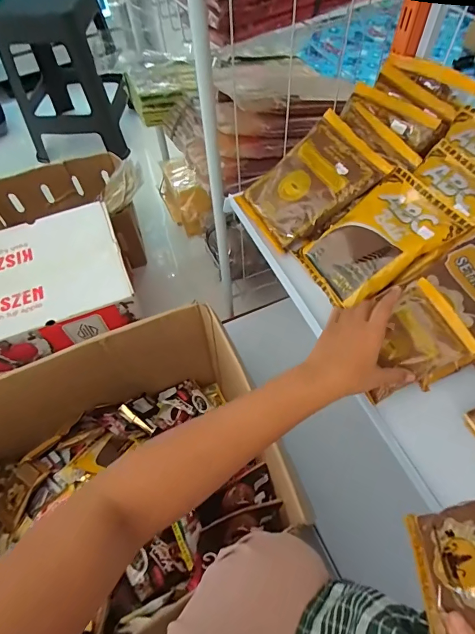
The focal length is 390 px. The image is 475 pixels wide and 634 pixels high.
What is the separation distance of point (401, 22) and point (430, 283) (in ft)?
1.21

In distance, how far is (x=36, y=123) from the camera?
140.8 cm

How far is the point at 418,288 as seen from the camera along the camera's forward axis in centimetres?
45.5

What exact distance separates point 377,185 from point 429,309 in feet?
0.63

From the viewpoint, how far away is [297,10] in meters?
0.51

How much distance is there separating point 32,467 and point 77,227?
1.725 feet

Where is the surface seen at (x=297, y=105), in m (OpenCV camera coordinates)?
(0.098, -0.345, 0.637)

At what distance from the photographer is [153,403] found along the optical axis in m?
0.84

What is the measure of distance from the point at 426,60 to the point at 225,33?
284 mm

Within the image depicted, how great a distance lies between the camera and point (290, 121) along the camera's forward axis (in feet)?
2.13

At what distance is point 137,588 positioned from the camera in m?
0.61

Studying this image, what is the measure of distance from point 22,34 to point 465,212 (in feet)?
4.48

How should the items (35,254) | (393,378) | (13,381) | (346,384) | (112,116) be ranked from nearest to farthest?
(346,384) < (393,378) < (13,381) < (35,254) < (112,116)

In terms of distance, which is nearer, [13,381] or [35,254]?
[13,381]

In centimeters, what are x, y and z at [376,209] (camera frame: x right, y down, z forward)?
(18.2, -14.0, 51.1)

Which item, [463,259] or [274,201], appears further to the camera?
[274,201]

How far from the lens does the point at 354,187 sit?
0.53 metres

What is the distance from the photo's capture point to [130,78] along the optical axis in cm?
82.1

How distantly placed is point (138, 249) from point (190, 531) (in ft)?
2.52

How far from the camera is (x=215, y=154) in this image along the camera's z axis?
2.013 feet

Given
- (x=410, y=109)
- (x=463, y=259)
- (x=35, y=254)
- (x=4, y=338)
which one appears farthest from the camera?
(x=35, y=254)

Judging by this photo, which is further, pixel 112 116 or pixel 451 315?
pixel 112 116

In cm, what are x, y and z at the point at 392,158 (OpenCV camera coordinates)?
(21.0, -21.5, 52.9)
